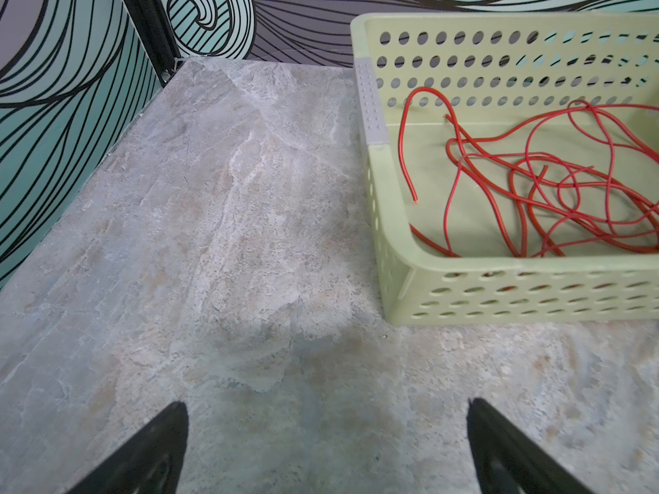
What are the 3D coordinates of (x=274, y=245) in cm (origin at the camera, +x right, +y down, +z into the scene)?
(-4.0, 0.0, 20.2)

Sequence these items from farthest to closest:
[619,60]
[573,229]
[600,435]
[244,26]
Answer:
1. [244,26]
2. [619,60]
3. [573,229]
4. [600,435]

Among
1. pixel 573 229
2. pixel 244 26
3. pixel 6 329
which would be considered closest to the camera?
pixel 6 329

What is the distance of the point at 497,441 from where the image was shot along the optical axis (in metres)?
0.07

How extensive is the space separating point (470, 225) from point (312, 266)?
0.12 meters

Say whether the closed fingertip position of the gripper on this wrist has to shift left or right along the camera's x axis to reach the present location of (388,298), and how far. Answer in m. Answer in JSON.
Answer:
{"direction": "right", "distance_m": 0.035}

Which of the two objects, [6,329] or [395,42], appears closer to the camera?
[6,329]

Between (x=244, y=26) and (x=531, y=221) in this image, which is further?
(x=244, y=26)

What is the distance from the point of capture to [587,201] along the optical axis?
226 millimetres

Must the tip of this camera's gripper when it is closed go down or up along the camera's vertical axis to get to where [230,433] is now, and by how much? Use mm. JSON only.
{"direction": "down", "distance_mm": 36}

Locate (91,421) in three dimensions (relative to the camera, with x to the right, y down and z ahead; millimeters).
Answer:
(-125, 86, 141)

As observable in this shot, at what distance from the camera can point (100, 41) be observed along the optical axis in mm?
304

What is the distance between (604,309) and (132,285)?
0.946 feet

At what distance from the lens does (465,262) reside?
0.10 m

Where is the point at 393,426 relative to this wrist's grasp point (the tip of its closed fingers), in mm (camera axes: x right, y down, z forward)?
(36, 34, 50)

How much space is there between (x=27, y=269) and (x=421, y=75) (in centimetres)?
33.2

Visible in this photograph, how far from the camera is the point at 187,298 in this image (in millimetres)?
180

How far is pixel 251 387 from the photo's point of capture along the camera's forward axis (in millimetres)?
152

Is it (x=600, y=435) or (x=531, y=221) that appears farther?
(x=531, y=221)

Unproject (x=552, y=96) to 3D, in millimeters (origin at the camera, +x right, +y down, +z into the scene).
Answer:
(209, -131, 267)

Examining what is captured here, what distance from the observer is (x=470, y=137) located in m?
0.26

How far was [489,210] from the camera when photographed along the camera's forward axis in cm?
21.9

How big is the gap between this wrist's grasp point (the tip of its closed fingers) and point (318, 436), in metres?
0.06

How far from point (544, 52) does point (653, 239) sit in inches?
6.30

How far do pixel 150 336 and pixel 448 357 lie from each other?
17.9 centimetres

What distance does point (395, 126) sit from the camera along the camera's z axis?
27.3cm

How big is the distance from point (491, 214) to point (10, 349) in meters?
0.33
